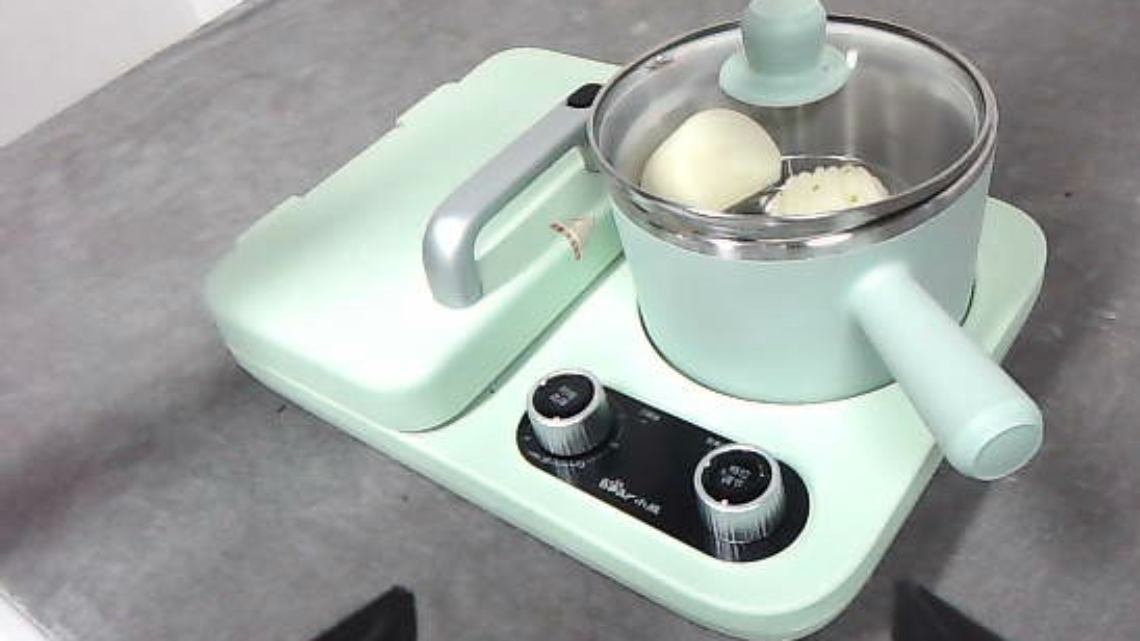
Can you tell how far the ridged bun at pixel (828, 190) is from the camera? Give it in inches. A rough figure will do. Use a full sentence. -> The camera is separated from the ridged bun at pixel (828, 190) by 15 in.
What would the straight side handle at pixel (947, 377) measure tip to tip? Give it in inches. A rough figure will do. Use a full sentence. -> From one end to the other, the straight side handle at pixel (947, 377) is roughly 3 in.
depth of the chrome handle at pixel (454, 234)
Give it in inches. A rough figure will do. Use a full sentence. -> In this image, the depth of the chrome handle at pixel (454, 234) is roughly 16 in.
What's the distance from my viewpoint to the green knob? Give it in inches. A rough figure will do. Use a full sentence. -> The distance from the camera to the green knob is 14 in.
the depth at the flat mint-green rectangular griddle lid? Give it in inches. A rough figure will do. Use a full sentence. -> The camera is separated from the flat mint-green rectangular griddle lid by 17 in.
